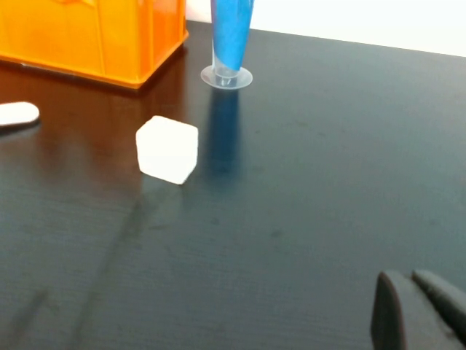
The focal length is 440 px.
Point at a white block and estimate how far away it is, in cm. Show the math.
Pixel: (167, 142)
Opposite edges: (136, 140), (197, 158)
Apparent span = √((197 − 136)² + (158 − 140)²) = 64 px
Real span ≈ 4.7 cm
Depth = focal length × real span / apparent span = 440 × 4.7 / 64 = 32.3 cm
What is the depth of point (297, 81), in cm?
48.2
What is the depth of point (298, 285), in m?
0.272
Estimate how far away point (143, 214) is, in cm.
30.6
